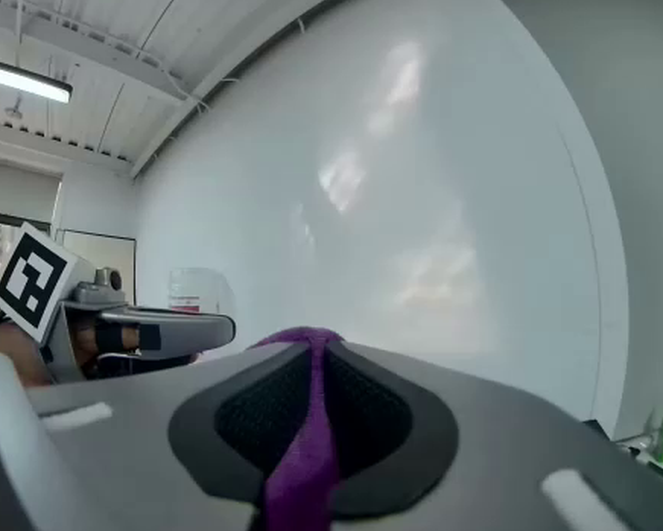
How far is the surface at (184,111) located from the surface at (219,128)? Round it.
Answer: about 65 cm
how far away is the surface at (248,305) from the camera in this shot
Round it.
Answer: about 113 cm
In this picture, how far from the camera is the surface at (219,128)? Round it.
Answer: about 146 cm
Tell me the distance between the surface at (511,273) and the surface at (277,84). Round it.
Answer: about 152 cm
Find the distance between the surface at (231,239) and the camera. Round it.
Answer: about 124 cm
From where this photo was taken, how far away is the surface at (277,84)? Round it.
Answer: about 112 cm
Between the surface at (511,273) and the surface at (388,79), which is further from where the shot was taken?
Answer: the surface at (388,79)
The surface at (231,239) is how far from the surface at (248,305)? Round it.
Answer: about 39 cm
